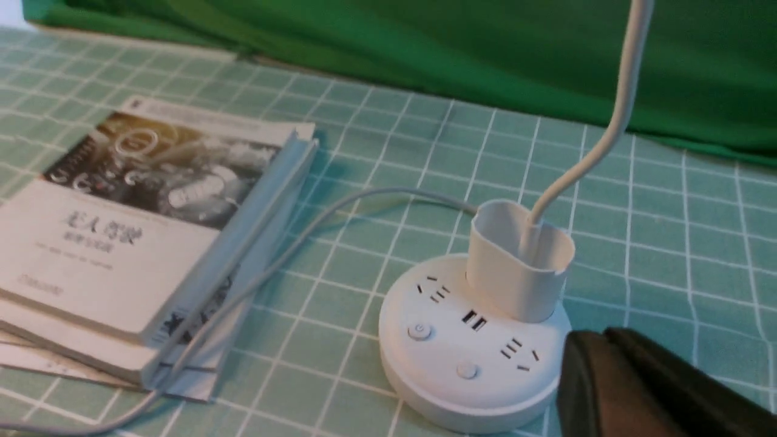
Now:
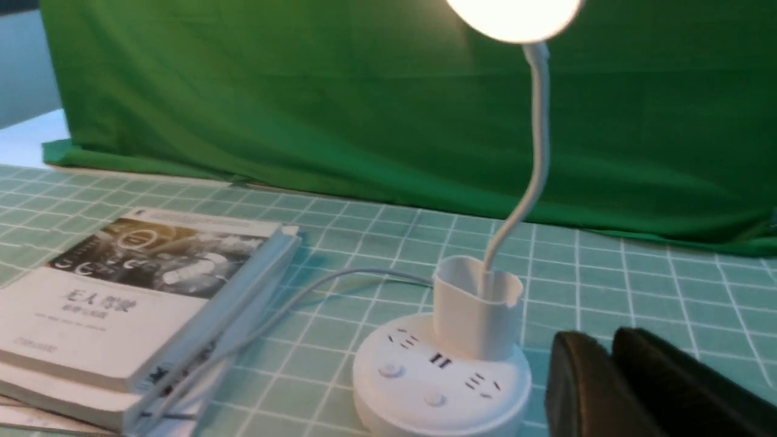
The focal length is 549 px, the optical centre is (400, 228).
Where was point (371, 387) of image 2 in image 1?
[400, 350]
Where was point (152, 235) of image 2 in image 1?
[152, 138]
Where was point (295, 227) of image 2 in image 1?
[311, 125]
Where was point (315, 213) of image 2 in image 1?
[333, 103]
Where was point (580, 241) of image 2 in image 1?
[636, 152]
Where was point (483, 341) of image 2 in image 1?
[523, 303]
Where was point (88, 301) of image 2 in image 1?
[91, 228]
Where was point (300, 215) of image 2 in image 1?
[317, 106]
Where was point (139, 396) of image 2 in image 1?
[156, 349]
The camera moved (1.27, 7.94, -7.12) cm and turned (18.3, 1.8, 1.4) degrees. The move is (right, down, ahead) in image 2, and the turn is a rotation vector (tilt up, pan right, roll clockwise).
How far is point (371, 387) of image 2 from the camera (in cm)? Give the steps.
Same point in image 1: (400, 350)
Lens distortion: small
Corrected for the turn = (400, 350) rotated by (-18.3, -1.8, -1.4) degrees = (387, 556)
Disparity in y = 556 - 387 = 169 px
Pixels from centre = 556 - 228 = 328 px
Depth = (focal length * move down - pixels from centre * move ahead) / disparity = (549 * 7.94 - 328 * (-7.12)) / 169 = (4359.06 - (-2335.36)) / 169 = 6694.42 / 169 = 39.6 cm
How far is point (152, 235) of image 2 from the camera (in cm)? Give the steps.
Same point in image 1: (152, 138)
Lens distortion: small
Corrected for the turn = (152, 138) rotated by (-18.3, -1.8, -1.4) degrees = (131, 321)
Disparity in y = 321 - 235 = 86 px
Pixels from centre = 321 - 228 = 93 px
Depth = (focal length * move down - pixels from centre * move ahead) / disparity = (549 * 7.94 - 93 * (-7.12)) / 86 = (4359.06 - (-662.16)) / 86 = 5021.22 / 86 = 58.4 cm
